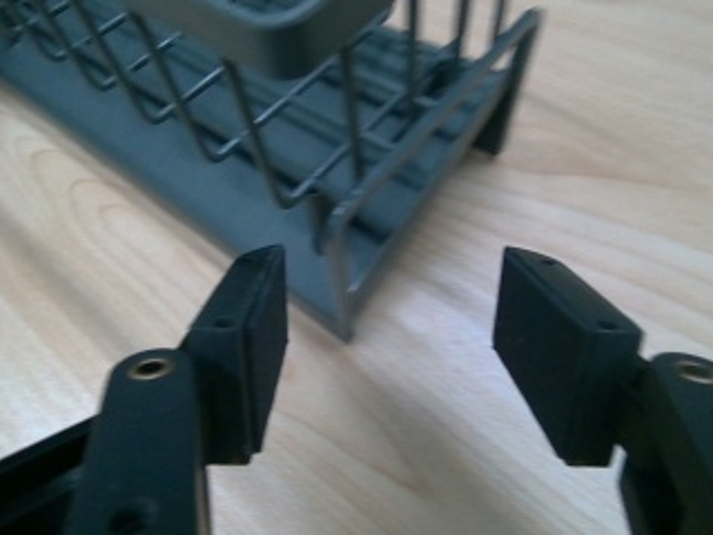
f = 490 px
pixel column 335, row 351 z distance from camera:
149mm
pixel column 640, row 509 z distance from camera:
65mm
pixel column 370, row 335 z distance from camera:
151mm
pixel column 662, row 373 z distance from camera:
67mm
